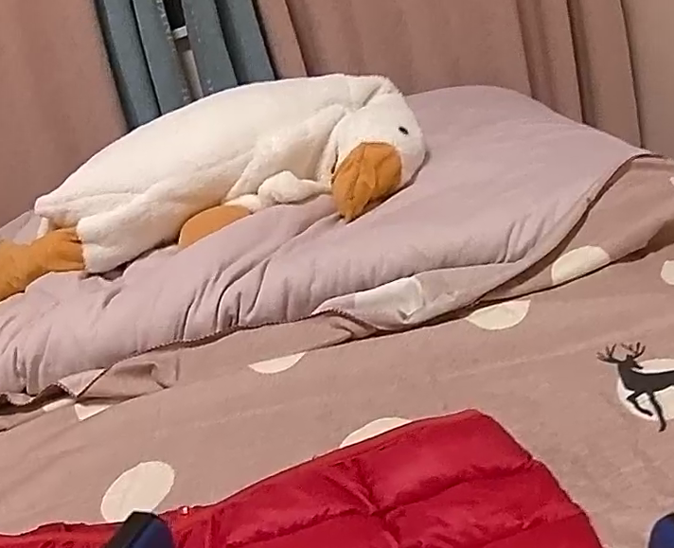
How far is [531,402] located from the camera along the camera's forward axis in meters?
0.371

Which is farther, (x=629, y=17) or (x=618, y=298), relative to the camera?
(x=629, y=17)

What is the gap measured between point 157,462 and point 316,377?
149 millimetres

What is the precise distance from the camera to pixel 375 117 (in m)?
0.808

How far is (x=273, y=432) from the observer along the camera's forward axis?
42.5cm

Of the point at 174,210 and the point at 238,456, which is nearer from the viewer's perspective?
the point at 238,456

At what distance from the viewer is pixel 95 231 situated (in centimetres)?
73.8

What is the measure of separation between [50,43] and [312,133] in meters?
0.907

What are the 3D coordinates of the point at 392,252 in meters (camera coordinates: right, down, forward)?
(0.054, -0.022, 0.573)

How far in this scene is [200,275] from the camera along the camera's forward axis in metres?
0.584

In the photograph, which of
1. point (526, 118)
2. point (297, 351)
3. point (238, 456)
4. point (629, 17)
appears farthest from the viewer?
point (629, 17)

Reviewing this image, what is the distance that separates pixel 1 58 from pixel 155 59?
1.444 feet

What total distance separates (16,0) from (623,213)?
143.2 centimetres

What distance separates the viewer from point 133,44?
4.047ft

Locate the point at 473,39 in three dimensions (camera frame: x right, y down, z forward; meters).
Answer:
(0.298, -0.554, 1.253)

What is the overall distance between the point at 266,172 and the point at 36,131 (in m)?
0.921

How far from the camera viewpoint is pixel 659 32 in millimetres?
1127

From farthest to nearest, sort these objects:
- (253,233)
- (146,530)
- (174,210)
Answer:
(174,210) → (253,233) → (146,530)

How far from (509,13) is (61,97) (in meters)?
1.084

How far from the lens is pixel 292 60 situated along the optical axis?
1250mm

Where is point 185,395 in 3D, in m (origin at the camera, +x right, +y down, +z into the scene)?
(-0.139, 0.105, 0.505)

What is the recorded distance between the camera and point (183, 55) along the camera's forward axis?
1.298 meters

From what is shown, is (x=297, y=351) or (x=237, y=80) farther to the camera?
(x=237, y=80)
